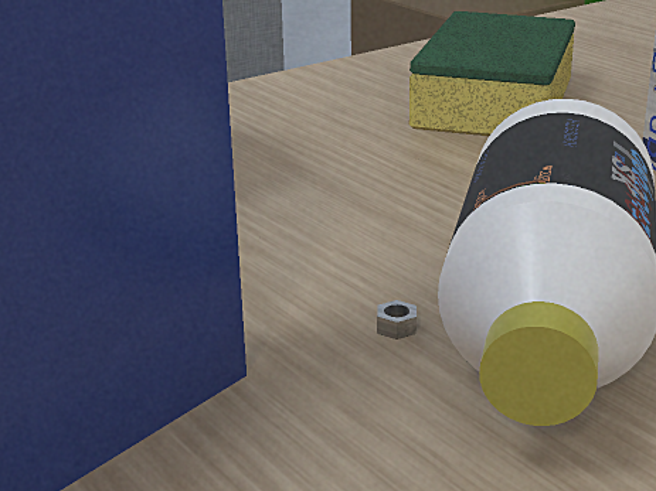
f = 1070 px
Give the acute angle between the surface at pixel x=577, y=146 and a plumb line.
Approx. 83 deg
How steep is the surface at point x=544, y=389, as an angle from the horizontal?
Approx. 90 deg
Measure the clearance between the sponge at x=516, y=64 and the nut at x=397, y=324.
Approx. 180 mm
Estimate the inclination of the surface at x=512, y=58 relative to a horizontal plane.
Approx. 0 deg
